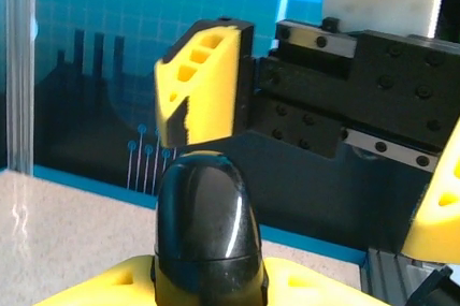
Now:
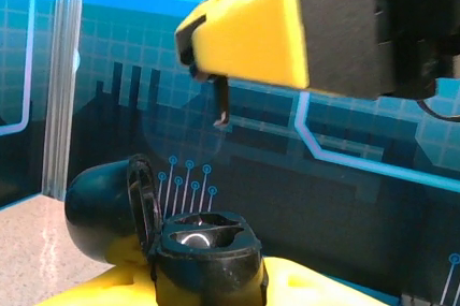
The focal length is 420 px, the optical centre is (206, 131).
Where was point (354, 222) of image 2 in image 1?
[323, 183]
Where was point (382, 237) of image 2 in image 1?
[350, 196]
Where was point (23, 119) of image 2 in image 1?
out of view
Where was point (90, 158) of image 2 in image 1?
[56, 130]
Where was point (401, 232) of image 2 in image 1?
[368, 190]
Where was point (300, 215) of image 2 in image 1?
[271, 178]
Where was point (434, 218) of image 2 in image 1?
[399, 176]
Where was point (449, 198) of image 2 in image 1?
hidden
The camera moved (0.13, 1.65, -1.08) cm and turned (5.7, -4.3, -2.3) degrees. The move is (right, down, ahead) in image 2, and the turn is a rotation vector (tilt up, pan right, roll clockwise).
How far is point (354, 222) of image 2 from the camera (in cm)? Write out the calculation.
In image 1: (323, 183)
Lens distortion: small
Without the rotation = (323, 183) rotated by (-5.7, 4.3, 2.3) degrees = (357, 233)
Parallax in y = 233 - 222 = 11 px
Pixels from centre = 233 - 131 = 102 px
Depth = (focal length * move down - pixels from centre * move ahead) / parallax = (420 * 1.65 - 102 * (-1.08)) / 11 = (693 - (-110.16)) / 11 = 803.16 / 11 = 73.0 cm
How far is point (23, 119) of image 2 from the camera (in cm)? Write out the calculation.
In image 1: out of view, so can't triangulate
Estimated depth: about 83.1 cm
